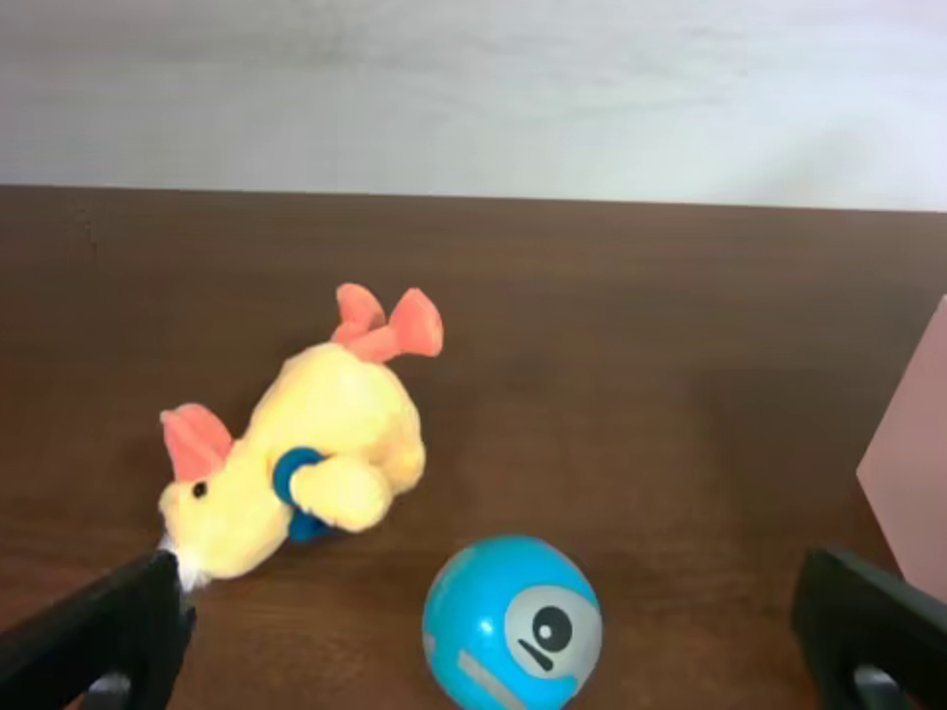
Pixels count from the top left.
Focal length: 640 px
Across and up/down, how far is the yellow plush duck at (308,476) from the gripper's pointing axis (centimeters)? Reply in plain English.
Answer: Aligning the claw with the yellow plush duck at (308,476) in gripper coordinates takes 7.1 centimeters left and 7.5 centimeters down.
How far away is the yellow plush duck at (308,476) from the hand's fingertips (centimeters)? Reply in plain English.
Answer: Distance from the claw tips to the yellow plush duck at (308,476) is estimated at 16.2 centimeters.
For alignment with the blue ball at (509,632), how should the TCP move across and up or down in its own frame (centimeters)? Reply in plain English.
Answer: Aligning the claw with the blue ball at (509,632) in the end effector's frame takes 0.4 centimeters right and 8.2 centimeters down.
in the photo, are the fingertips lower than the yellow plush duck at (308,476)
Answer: Yes.
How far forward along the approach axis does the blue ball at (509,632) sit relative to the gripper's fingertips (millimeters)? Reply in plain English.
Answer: The blue ball at (509,632) lies ahead of the gripper tips, along the gripper axis, by 61 millimeters.
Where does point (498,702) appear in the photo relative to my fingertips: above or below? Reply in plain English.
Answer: In the photo, point (498,702) is below the fingertips.
